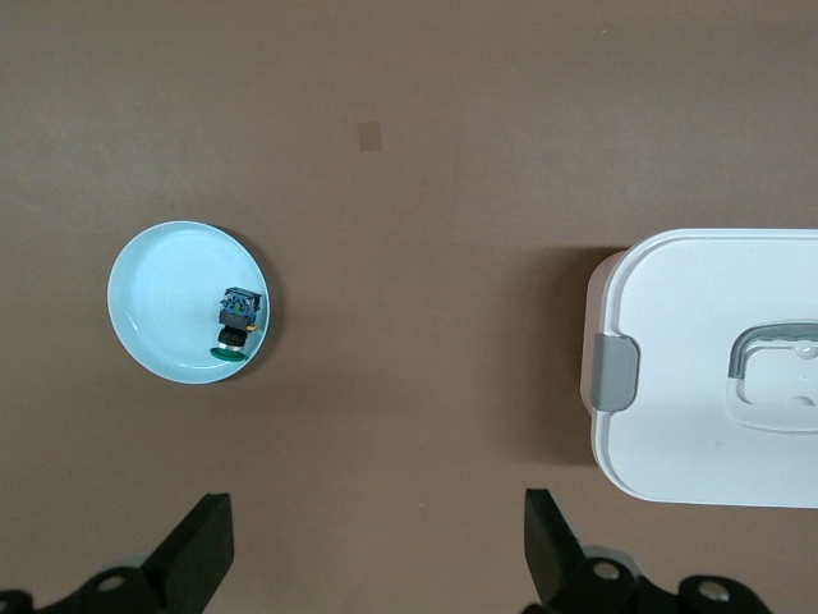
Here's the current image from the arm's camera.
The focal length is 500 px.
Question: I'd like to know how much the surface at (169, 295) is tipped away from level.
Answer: Approx. 1°

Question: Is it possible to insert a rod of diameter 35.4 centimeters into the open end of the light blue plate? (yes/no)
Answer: No

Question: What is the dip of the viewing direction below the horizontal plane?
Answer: Approx. 81°

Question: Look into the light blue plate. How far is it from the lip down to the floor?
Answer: Approx. 1.5 centimeters

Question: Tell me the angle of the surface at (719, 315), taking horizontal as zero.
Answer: Approx. 2°

